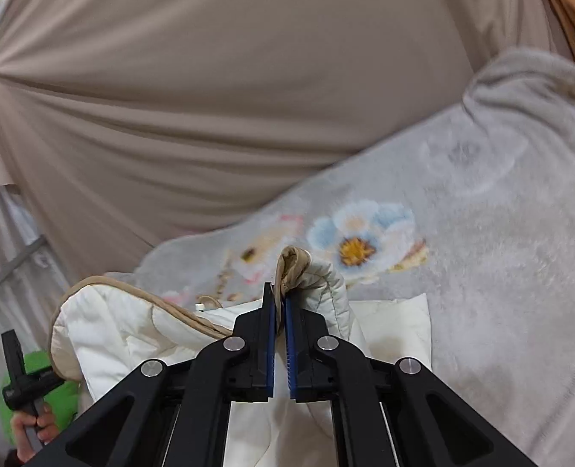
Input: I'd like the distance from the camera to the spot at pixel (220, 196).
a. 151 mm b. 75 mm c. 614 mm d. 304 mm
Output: c
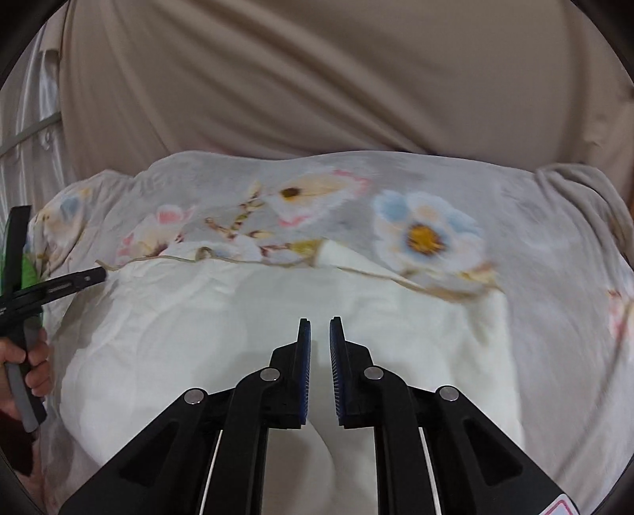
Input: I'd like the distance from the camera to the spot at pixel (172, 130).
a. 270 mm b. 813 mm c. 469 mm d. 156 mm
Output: c
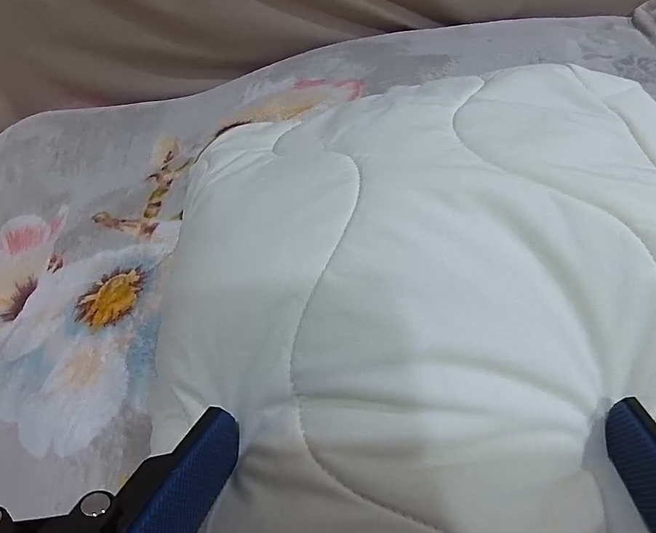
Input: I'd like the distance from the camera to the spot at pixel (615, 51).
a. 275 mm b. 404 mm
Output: b
